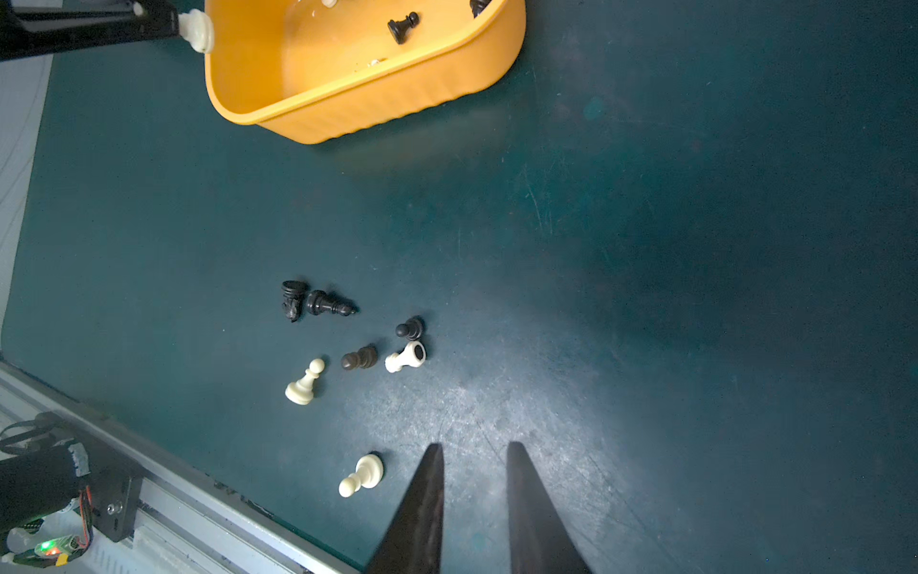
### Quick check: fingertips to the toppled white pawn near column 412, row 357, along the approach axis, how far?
0.123 m or so.

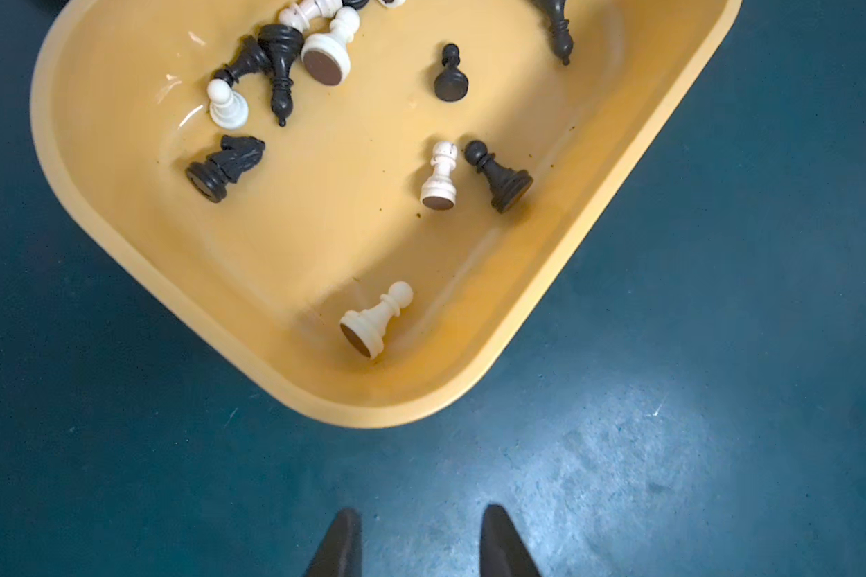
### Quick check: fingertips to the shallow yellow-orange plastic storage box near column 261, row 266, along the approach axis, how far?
0.116 m or so.

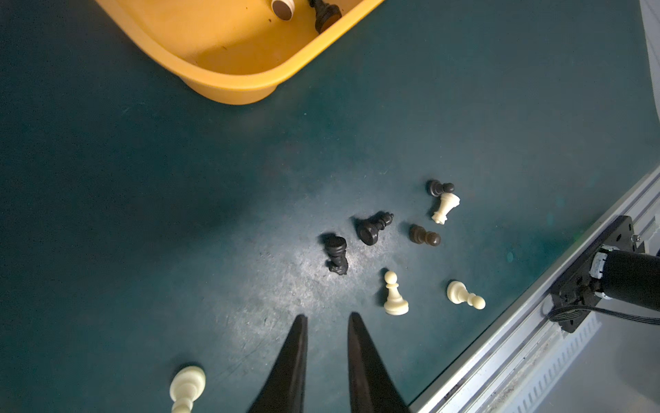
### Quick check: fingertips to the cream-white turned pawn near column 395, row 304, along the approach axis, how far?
0.078 m or so.

